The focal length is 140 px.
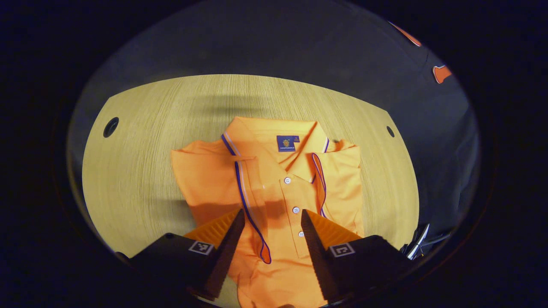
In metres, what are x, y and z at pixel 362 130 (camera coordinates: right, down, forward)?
(0.255, -0.088, 0.325)

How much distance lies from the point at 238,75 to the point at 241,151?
0.778 feet

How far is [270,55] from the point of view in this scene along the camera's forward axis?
0.215 meters

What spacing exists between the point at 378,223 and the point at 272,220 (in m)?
0.273

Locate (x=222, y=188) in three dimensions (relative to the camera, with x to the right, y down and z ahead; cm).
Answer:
(-6.5, 4.5, 16.1)

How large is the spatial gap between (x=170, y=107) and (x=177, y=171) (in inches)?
6.08

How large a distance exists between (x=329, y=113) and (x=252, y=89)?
19.1 cm

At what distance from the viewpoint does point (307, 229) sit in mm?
115

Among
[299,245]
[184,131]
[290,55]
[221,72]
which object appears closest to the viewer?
[299,245]

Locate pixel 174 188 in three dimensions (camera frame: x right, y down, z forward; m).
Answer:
(-0.136, 0.049, 0.149)

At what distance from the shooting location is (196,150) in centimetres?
17.1

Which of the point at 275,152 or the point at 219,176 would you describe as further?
the point at 275,152

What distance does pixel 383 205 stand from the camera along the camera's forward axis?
238mm

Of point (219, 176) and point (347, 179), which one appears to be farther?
point (347, 179)

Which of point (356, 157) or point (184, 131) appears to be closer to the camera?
point (184, 131)

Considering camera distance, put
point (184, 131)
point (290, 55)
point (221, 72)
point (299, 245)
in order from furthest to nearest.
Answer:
point (221, 72), point (290, 55), point (184, 131), point (299, 245)

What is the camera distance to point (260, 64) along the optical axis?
243mm

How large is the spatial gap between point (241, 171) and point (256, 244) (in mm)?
112

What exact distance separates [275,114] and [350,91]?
0.305 metres

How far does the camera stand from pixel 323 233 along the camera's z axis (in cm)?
8.9

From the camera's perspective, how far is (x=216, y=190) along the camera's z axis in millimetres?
158

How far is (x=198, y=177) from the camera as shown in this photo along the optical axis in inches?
6.13

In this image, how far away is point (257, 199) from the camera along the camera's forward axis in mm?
162
